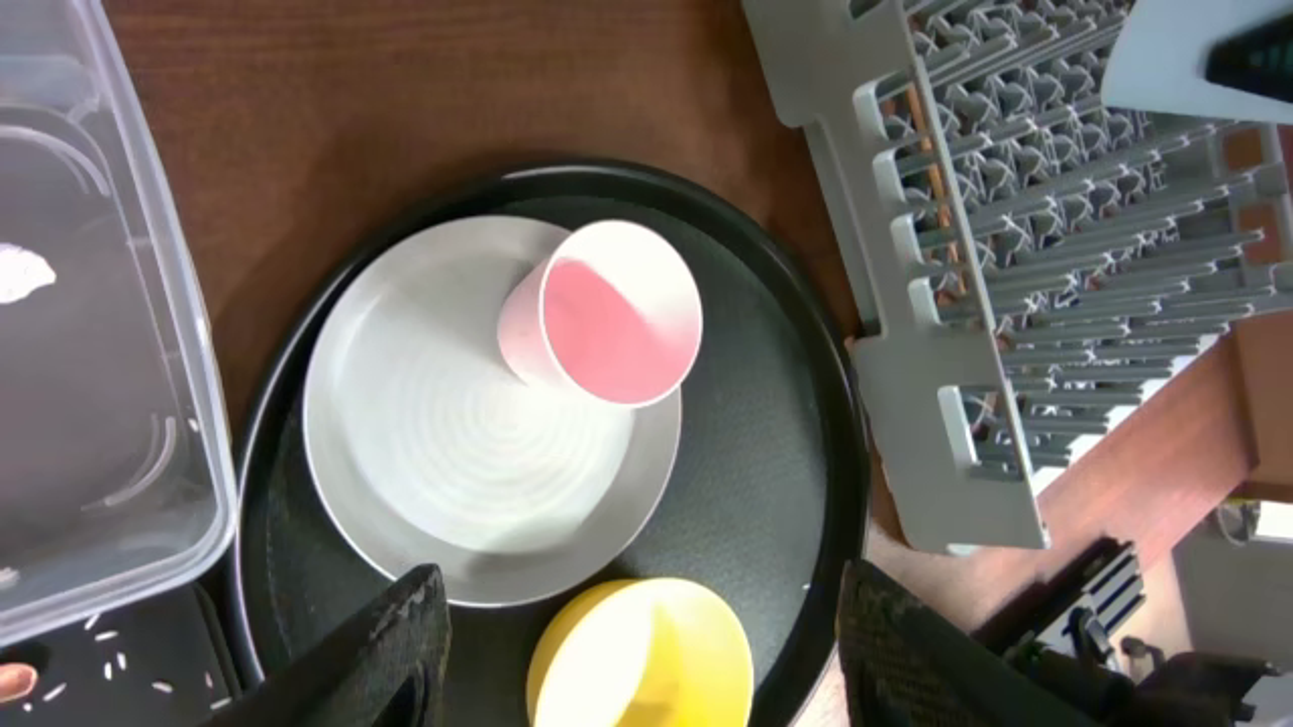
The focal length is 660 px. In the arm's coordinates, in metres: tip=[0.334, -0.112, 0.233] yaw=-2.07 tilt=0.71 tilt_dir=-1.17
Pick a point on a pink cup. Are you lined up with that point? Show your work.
Pink cup: at (599, 322)
Spot straight below the gripper: (401, 471)
Error right in the picture ≈ 0.087 m
Error up in the picture ≈ 0.074 m
Picture right, in the arm's axes = (cos(yaw), sin(yaw)) = (cos(-2.07), sin(-2.07)) = (-0.479, -0.878)
Picture up, in the arm's axes = (-sin(yaw), cos(yaw)) = (0.878, -0.479)
Move = error right × picture right + error up × picture up = 0.087 × (-0.479, -0.878) + 0.074 × (0.878, -0.479) = (0.023, -0.112) m
Target = tip + move = (0.334, -0.112) + (0.023, -0.112) = (0.357, -0.224) m
Length of the move = √(0.023² + (-0.112)²) = 0.114 m
Lined up (within 0.02 m)? 0.114 ≥ 0.02, so no
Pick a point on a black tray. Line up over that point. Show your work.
Black tray: at (756, 526)
Spot straight below the gripper: (401, 471)
Error right in the picture ≈ 0.213 m
Error up in the picture ≈ -0.040 m
Picture right, in the arm's axes = (cos(yaw), sin(yaw)) = (cos(-2.07), sin(-2.07)) = (-0.479, -0.878)
Picture up, in the arm's axes = (-sin(yaw), cos(yaw)) = (0.878, -0.479)
Move = error right × picture right + error up × picture up = 0.213 × (-0.479, -0.878) + (-0.040) × (0.878, -0.479) = (-0.137, -0.168) m
Target = tip + move = (0.334, -0.112) + (-0.137, -0.168) = (0.197, -0.280) m
Length of the move = √((-0.137)² + (-0.168)²) = 0.217 m
Lined up to begin with (within 0.02 m)? 0.217 ≥ 0.02, so no
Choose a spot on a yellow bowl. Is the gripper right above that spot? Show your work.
Yellow bowl: at (643, 663)
Spot straight below the gripper: (401, 471)
Error right in the picture ≈ 0.131 m
Error up in the picture ≈ -0.109 m
Picture right, in the arm's axes = (cos(yaw), sin(yaw)) = (cos(-2.07), sin(-2.07)) = (-0.479, -0.878)
Picture up, in the arm's axes = (-sin(yaw), cos(yaw)) = (0.878, -0.479)
Move = error right × picture right + error up × picture up = 0.131 × (-0.479, -0.878) + (-0.109) × (0.878, -0.479) = (-0.158, -0.063) m
Target = tip + move = (0.334, -0.112) + (-0.158, -0.063) = (0.176, -0.175) m
Length of the move = √((-0.158)² + (-0.063)²) = 0.170 m
Lined up (within 0.02 m)? 0.170 ≥ 0.02, so no
